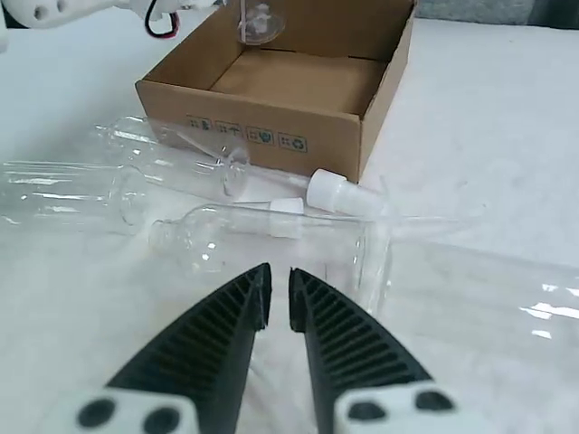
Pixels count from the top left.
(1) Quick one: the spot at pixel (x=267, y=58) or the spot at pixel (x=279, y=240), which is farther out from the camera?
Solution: the spot at pixel (x=267, y=58)
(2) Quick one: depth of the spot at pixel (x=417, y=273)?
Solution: 0.235 m
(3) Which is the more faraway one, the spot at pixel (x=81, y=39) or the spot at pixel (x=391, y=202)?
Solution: the spot at pixel (x=81, y=39)
